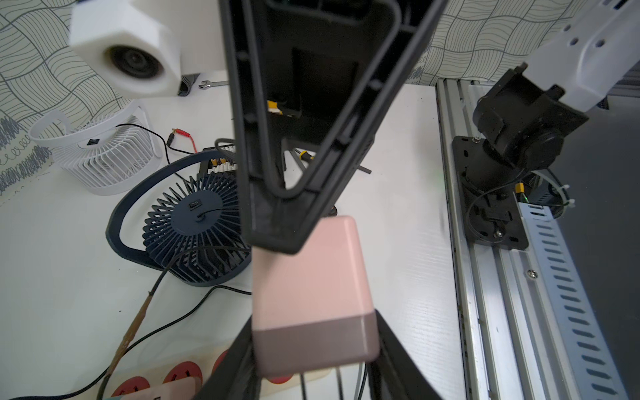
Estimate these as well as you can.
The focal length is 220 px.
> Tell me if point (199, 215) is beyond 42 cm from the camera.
no
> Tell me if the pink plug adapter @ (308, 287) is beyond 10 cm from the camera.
no
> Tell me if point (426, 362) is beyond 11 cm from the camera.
yes
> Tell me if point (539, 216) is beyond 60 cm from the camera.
no
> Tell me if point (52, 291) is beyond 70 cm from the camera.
no
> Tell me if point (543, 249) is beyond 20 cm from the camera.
yes
